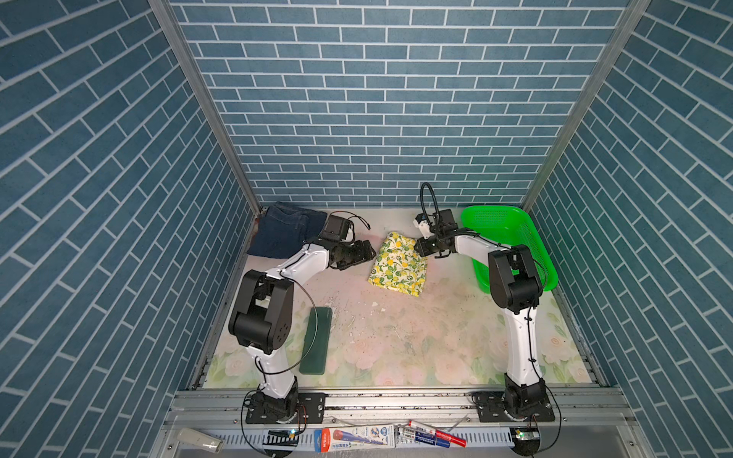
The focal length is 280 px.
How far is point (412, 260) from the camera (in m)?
1.050
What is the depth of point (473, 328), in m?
0.900
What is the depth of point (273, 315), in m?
0.490
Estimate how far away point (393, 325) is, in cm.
90.3
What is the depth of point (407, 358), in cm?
84.2
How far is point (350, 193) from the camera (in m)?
1.225
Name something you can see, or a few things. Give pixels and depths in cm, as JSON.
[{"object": "dark green rectangular board", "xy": [314, 360], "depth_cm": 81.1}, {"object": "dark blue denim skirt", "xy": [281, 228], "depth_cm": 108.7}, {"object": "red plaid skirt", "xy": [257, 220], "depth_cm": 112.3}]
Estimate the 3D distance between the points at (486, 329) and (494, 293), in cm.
31.9
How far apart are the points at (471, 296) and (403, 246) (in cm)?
29.9
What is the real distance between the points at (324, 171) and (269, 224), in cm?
30.0
